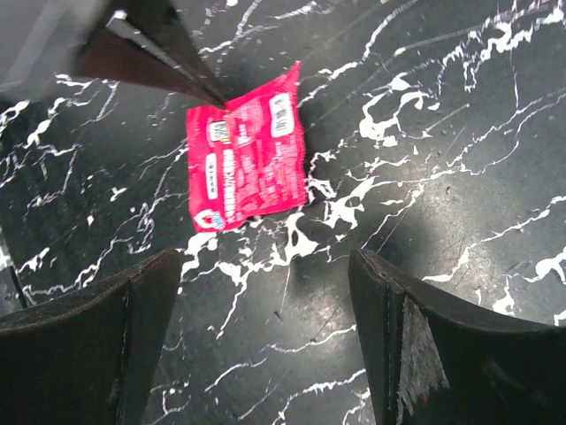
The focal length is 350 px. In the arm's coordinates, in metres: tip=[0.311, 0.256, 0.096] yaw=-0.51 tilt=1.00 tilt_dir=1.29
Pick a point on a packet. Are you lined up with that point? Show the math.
Packet: pixel (248, 159)
Going straight down, the gripper lands at: (306, 251)
Offset right in the picture ≈ -0.027 m
Offset up in the picture ≈ 0.054 m
Picture right, in the arm's axes = (cos(yaw), sin(yaw)) = (cos(-0.51), sin(-0.51)) = (0.873, -0.488)
Picture up, in the arm's axes = (-sin(yaw), cos(yaw)) = (0.488, 0.873)
Move = offset right × picture right + offset up × picture up = -0.027 × (0.873, -0.488) + 0.054 × (0.488, 0.873) = (0.003, 0.060) m
New position = tip + move = (0.311, 0.256) + (0.003, 0.060) = (0.314, 0.316) m
Distance to move = √(0.003² + 0.060²) = 0.060 m
Lined up (within 0.02 m)? 0.060 ≥ 0.02, so no
